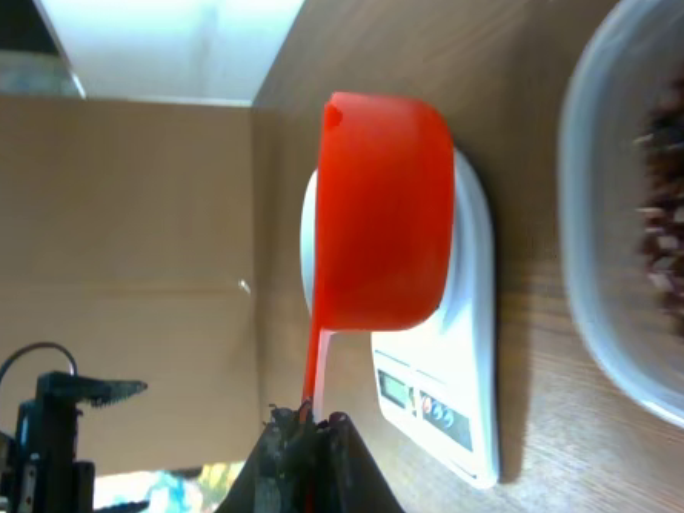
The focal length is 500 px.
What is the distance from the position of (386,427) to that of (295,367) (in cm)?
34.8

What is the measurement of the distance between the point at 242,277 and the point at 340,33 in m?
0.683

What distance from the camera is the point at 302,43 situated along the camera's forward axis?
72.8cm

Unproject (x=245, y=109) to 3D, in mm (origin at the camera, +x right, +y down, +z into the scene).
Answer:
(-224, -338, 1137)

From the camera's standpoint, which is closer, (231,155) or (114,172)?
(114,172)

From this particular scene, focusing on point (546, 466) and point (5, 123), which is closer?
point (546, 466)

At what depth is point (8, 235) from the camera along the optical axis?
990 mm

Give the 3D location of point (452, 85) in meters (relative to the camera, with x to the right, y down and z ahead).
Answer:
(0.077, -0.120, 0.353)

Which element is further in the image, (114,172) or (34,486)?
(114,172)

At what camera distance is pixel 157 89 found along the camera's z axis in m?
1.013

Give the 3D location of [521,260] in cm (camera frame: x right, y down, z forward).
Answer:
(10.2, 0.2, 28.8)

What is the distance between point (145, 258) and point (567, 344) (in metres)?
0.981

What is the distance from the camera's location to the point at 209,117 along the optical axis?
111.3 centimetres

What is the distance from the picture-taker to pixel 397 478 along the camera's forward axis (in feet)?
1.478

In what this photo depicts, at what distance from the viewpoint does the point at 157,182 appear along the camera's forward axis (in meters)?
1.077

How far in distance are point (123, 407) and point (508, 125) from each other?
103.2cm

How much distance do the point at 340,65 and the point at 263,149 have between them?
0.468m

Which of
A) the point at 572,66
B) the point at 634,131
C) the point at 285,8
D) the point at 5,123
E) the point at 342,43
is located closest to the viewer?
the point at 634,131

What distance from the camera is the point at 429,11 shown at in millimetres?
381

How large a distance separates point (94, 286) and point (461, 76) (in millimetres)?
947

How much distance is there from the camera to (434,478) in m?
0.387

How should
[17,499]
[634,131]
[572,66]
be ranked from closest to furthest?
[634,131] → [572,66] → [17,499]

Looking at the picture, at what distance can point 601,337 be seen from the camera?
0.479 feet
